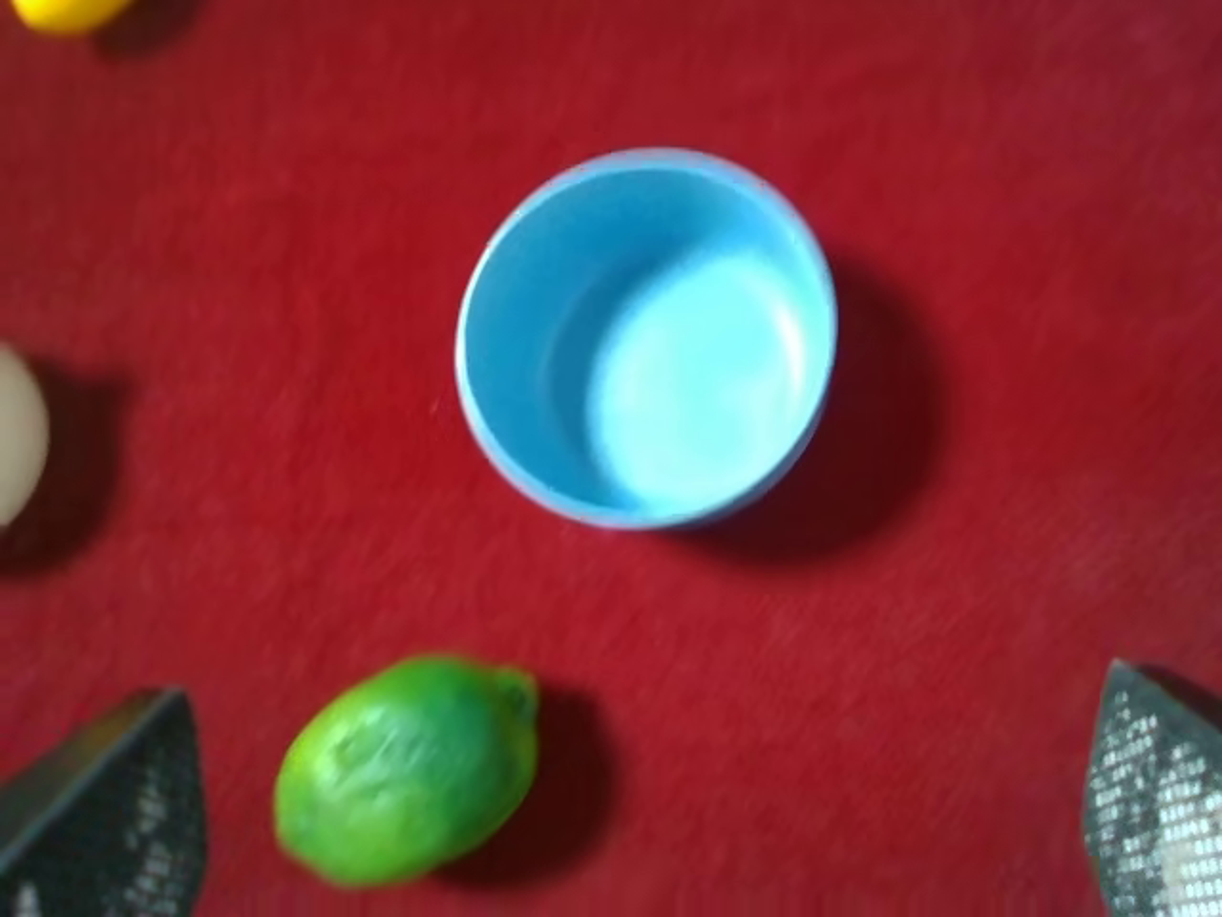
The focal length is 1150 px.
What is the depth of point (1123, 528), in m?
0.354
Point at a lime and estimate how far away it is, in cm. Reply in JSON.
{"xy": [405, 770], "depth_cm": 33.1}
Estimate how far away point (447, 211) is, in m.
0.426
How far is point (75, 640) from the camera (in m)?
0.432
